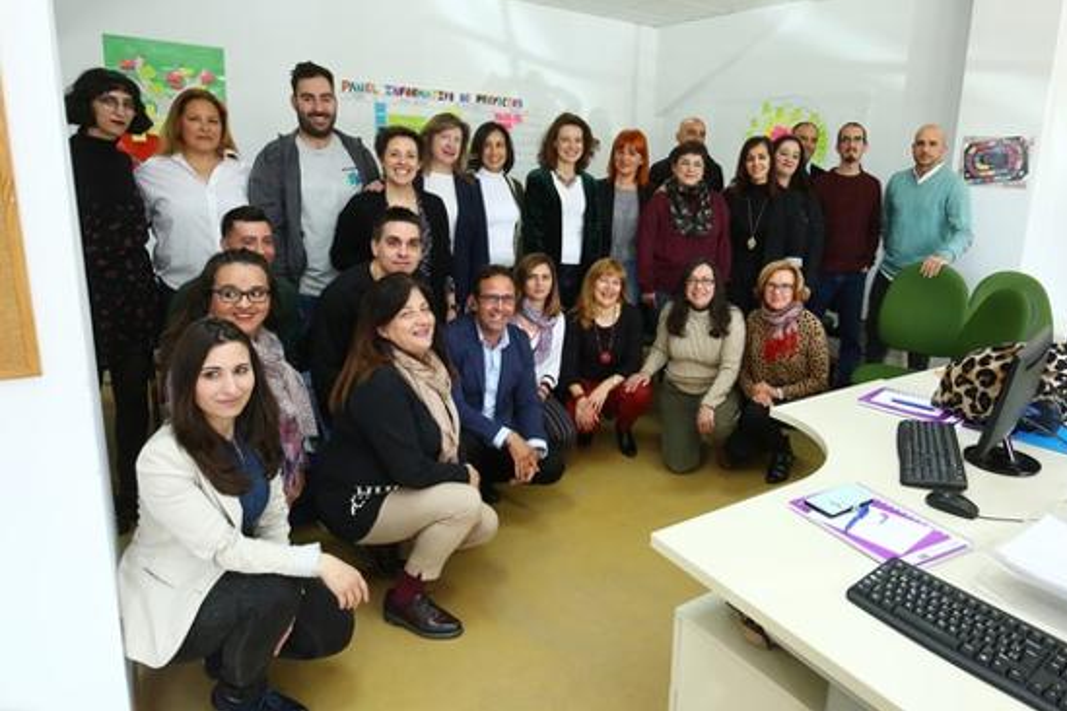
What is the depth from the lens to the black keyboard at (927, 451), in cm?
182.0
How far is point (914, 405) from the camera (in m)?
2.291
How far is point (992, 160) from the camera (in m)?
3.904
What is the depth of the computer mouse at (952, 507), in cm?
158.7
